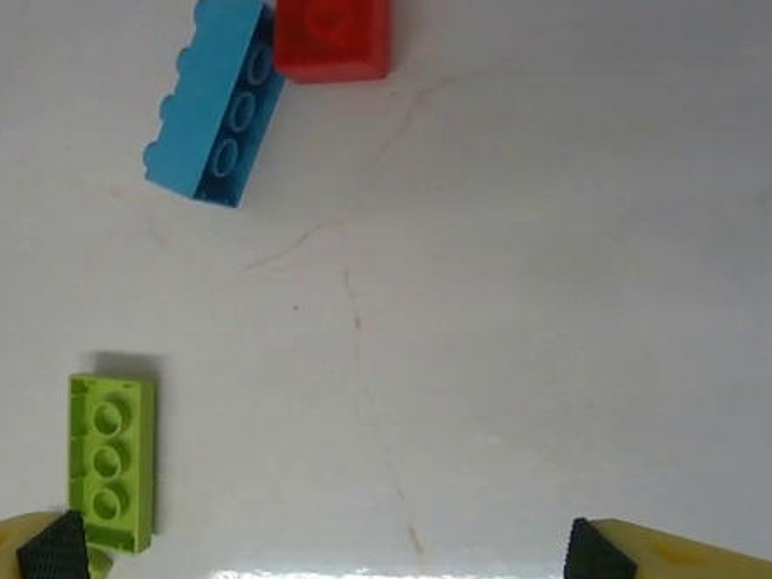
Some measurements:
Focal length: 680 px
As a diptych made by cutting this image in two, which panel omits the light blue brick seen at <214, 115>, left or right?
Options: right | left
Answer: right
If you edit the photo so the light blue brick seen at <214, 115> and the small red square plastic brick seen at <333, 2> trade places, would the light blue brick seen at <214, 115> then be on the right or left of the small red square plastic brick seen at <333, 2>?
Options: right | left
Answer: right
